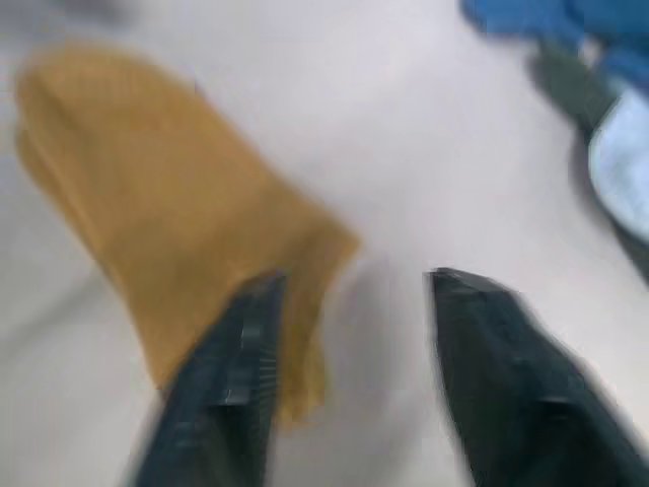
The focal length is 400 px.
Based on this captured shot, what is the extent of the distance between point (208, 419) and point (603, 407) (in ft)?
0.189

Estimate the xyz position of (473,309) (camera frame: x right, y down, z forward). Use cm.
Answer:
(2.8, 1.2, 7.2)

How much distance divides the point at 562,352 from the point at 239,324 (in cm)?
5.3

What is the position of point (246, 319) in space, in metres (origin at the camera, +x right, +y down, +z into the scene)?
(-0.013, 0.014, 0.072)

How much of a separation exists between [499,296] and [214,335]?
0.172ft

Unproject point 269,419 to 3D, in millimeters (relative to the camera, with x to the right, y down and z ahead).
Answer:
(-9, 33, 74)

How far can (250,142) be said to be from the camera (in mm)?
188

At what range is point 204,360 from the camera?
64mm

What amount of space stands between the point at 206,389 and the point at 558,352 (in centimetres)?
5.5

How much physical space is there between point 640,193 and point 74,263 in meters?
0.258

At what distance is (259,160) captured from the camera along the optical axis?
18.0 centimetres

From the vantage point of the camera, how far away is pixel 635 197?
0.198m

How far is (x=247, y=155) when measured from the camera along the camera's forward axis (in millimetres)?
180

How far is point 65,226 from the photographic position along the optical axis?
15.5cm

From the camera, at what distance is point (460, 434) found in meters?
0.076

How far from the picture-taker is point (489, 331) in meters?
0.067

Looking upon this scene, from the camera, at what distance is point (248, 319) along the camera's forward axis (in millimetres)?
72
